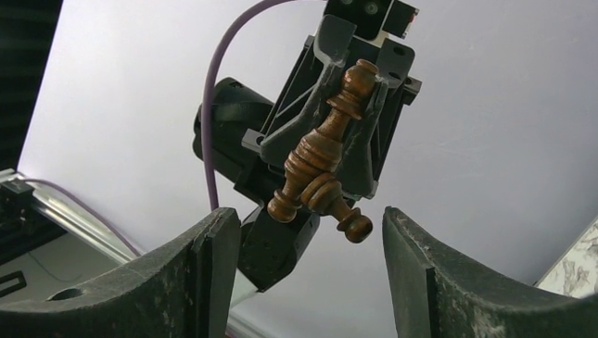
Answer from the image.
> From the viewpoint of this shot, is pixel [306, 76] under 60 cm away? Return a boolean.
True
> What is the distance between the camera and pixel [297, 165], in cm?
Approx. 15.2 cm.
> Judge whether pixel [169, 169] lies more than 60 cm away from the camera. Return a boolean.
True
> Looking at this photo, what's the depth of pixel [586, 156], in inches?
Approx. 20.7 in.
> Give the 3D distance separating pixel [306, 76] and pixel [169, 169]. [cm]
Approx. 58.1 cm.
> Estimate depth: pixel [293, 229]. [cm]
Approx. 31.7 cm.
